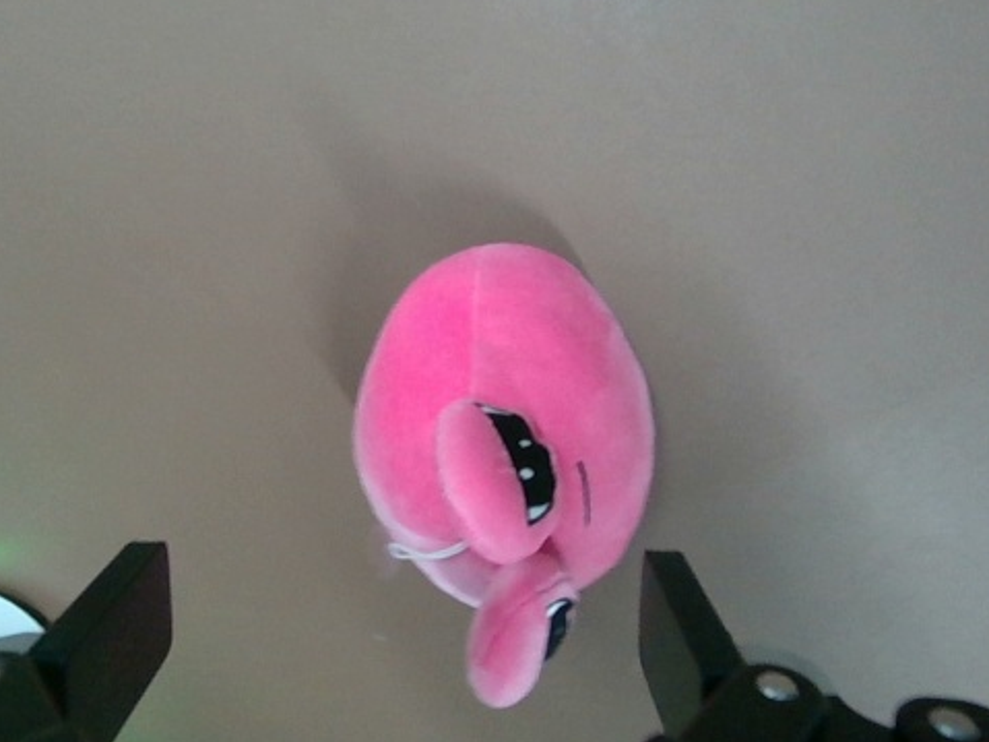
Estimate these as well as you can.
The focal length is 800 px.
Q1. will need to grip the pink toy, how wide is it
Report lengths in inches.
A1. About 5.6 inches.

